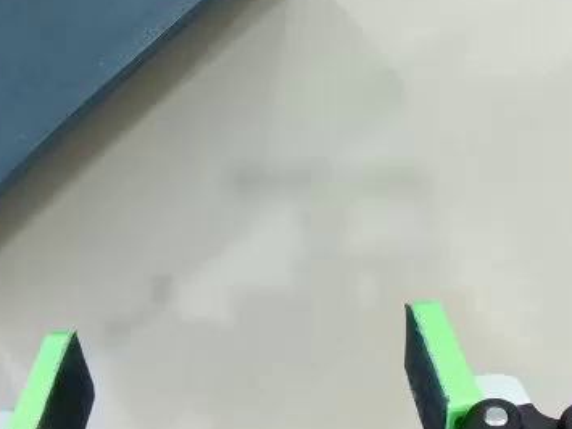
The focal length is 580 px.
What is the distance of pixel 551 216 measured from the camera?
0.776 ft

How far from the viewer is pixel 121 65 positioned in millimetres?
189

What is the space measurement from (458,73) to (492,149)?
3.6 cm

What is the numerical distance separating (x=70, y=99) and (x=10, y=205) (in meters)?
0.09

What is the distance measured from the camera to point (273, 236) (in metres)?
0.25

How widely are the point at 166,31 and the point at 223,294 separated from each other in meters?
0.11

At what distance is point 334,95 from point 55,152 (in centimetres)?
12.9

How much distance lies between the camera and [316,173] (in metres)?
0.24

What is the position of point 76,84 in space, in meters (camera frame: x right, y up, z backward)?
(-0.072, 0.044, -0.190)

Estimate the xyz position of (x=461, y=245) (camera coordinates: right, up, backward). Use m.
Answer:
(0.074, -0.014, -0.240)

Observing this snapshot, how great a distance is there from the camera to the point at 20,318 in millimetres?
255

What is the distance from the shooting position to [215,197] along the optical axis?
0.25 meters

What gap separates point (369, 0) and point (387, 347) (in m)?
0.15

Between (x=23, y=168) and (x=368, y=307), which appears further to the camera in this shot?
(x=368, y=307)

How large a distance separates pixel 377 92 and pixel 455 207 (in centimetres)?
5.8

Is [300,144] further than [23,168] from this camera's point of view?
Yes

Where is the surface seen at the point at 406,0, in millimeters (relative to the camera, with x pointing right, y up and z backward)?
(55, 93, -243)

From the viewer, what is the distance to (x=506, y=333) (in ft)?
0.78

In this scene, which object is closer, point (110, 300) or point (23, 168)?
point (23, 168)

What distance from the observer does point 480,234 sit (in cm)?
23.9

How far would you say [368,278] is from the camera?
0.24 m
